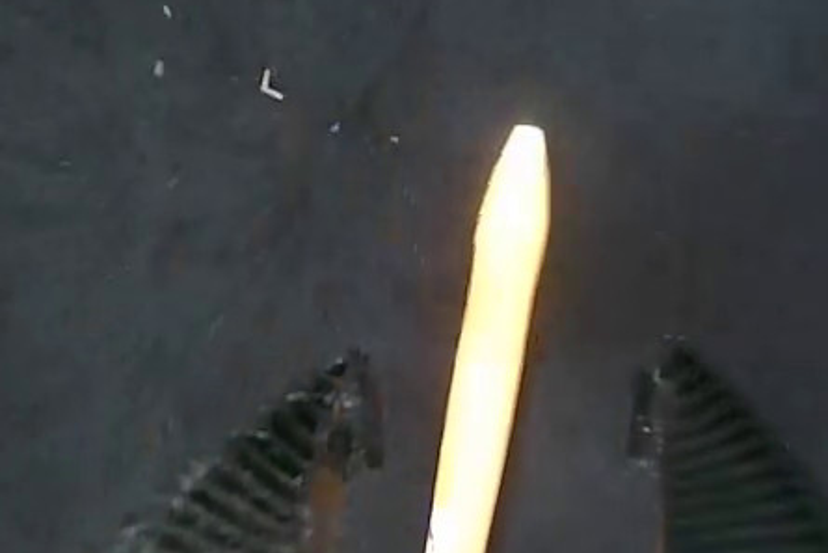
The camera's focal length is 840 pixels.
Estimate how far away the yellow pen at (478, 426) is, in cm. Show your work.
Actual span ≈ 1.1 cm
Endpoints: (446, 420), (509, 433)
Apparent span = √((509 - 446)² + (433 - 420)²) = 64 px
Distance = focal length · actual span / apparent span = 840 · 1.1 / 64 = 14.4 cm
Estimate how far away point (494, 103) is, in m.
0.135
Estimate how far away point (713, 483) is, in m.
0.100
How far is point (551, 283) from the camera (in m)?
0.145
